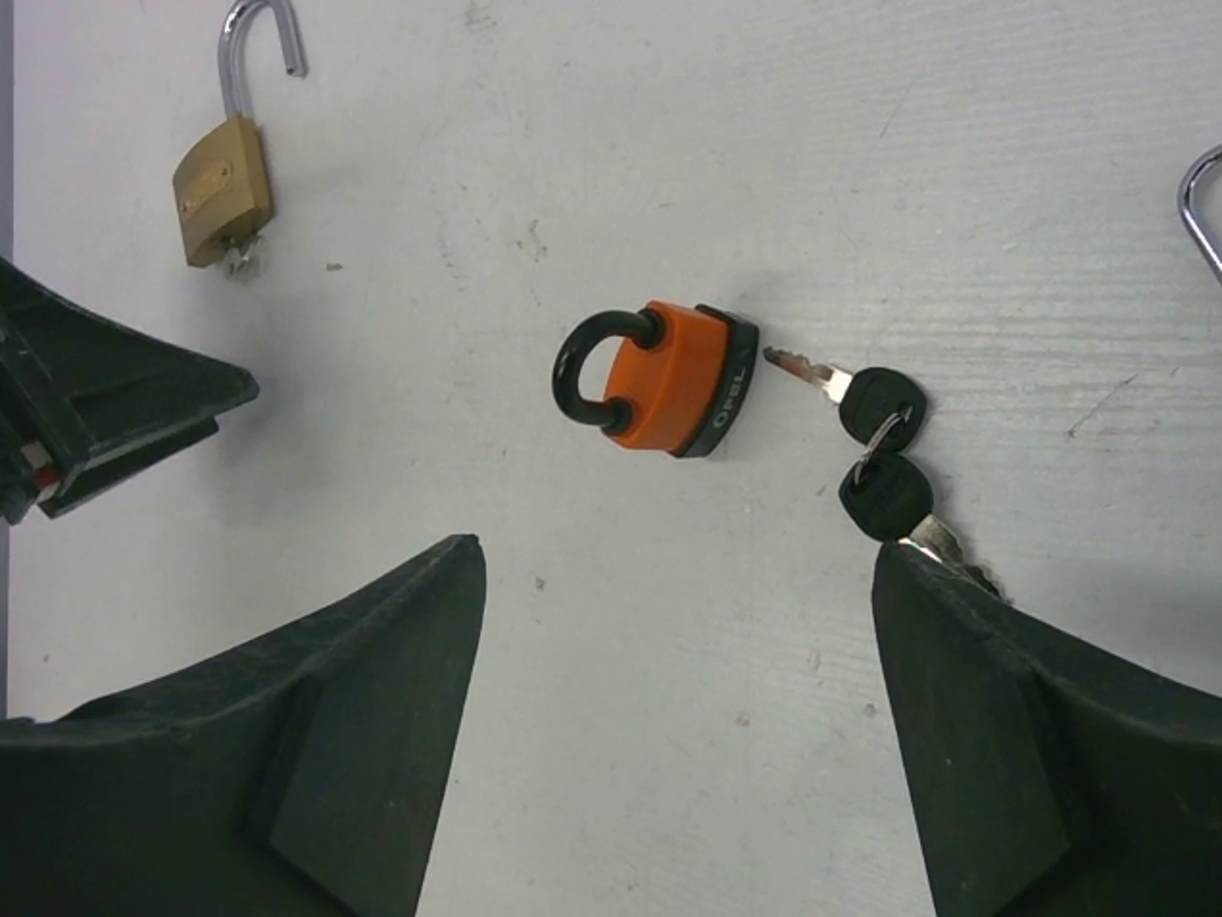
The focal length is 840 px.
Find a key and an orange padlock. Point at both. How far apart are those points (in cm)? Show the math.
Key: pixel (877, 393), depth ≈ 23.4 cm
Orange padlock: pixel (684, 360), depth ≈ 23.4 cm
Offset across the image ≈ 5.4 cm
Depth offset = 23.4 − 23.4 = 0.0 cm
Straight-line distance = √(offset across the image² + depth offset²) = √(5.4² + 0.0²) = 5.4 cm
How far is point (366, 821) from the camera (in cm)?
9.5
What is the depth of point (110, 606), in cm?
51.3
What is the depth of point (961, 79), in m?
0.23
